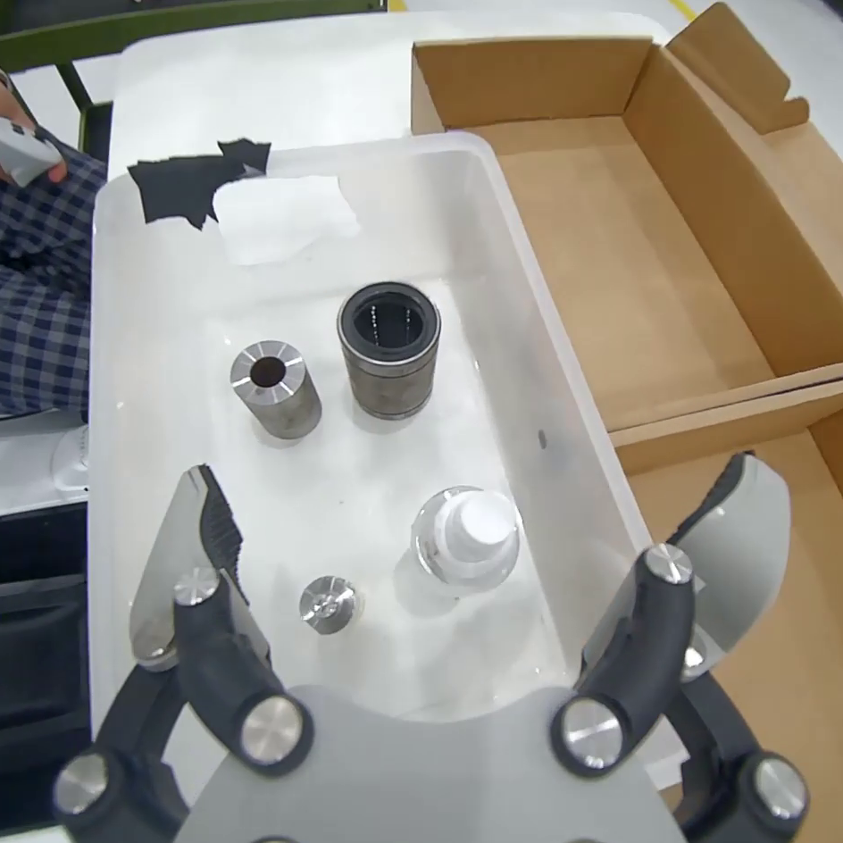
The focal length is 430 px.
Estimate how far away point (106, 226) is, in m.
0.19
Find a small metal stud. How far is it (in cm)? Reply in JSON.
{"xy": [328, 605], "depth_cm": 18.9}
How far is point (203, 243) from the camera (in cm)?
23.6
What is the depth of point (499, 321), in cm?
24.6
